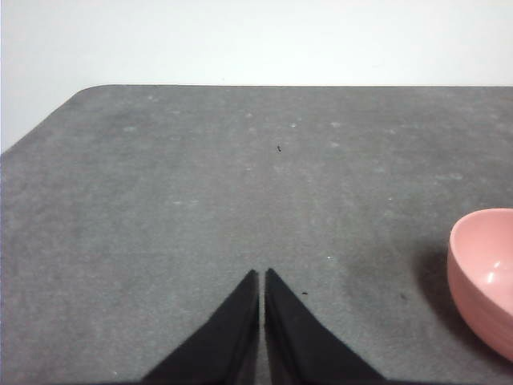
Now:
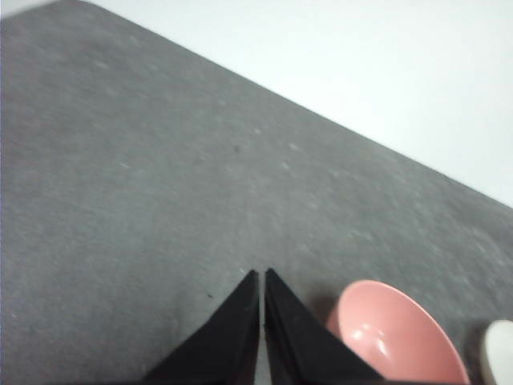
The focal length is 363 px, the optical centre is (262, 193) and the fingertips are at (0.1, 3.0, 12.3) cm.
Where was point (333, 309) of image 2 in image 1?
[448, 261]
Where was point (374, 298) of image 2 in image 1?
[490, 230]
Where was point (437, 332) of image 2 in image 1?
out of view
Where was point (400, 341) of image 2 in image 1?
out of view
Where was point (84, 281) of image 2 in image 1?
[173, 319]
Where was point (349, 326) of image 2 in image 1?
[477, 272]
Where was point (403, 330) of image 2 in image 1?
out of view
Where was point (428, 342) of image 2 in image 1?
out of view
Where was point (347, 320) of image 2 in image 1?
[470, 266]
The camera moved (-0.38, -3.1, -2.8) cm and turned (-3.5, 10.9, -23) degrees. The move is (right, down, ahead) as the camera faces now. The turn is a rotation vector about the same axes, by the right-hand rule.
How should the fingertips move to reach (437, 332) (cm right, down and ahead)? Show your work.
Same point in image 1: out of view, so can't triangulate
Depth by eye ≈ 31.3 cm
Right of the camera ≈ 14.9 cm
Down from the camera ≈ 11.9 cm
Offset = (right, down, depth) - fingertips = (14.9, 11.9, 31.3) - (0.1, 3.0, 12.3) = (14.8, 8.9, 19.0) cm
Between the fingers? no
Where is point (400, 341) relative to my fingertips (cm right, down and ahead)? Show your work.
Same point in image 1: out of view, so can't triangulate
Depth by eye ≈ 32.5 cm
Right of the camera ≈ 12.2 cm
Down from the camera ≈ 13.2 cm
Offset = (right, down, depth) - fingertips = (12.2, 13.2, 32.5) - (0.1, 3.0, 12.3) = (12.1, 10.2, 20.2) cm
Between the fingers? no
